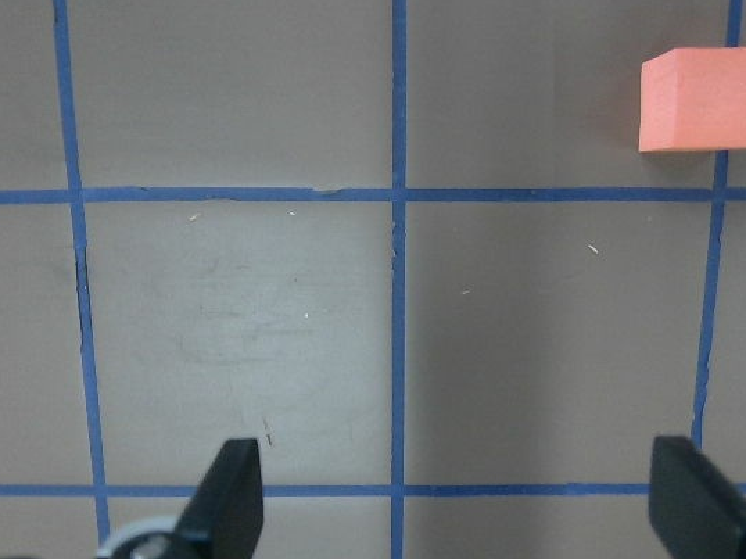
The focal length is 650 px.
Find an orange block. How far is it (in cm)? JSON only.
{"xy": [699, 93], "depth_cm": 42.1}
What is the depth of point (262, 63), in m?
0.47
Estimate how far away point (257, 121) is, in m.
0.48
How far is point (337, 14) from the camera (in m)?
0.46
